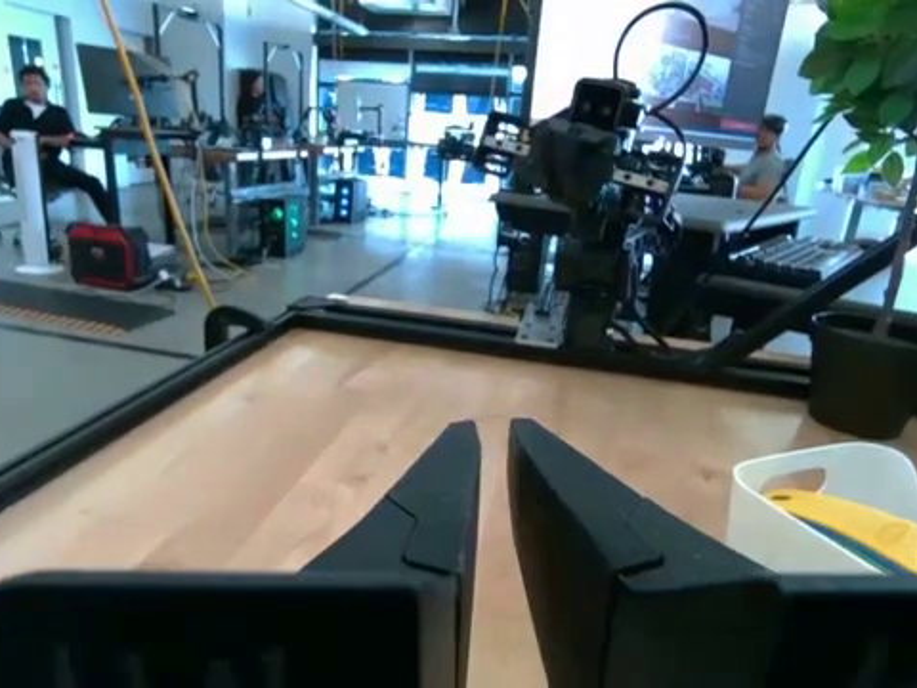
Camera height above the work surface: 24.2 cm
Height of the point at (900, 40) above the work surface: 33.8 cm
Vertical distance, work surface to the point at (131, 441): 0.0 cm
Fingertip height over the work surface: 18.9 cm
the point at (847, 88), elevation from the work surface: 30.4 cm
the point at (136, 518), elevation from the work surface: 0.0 cm
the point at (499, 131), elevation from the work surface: 25.2 cm
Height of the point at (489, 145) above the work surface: 23.8 cm
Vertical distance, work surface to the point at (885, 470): 7.0 cm
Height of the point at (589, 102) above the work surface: 28.2 cm
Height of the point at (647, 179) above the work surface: 22.2 cm
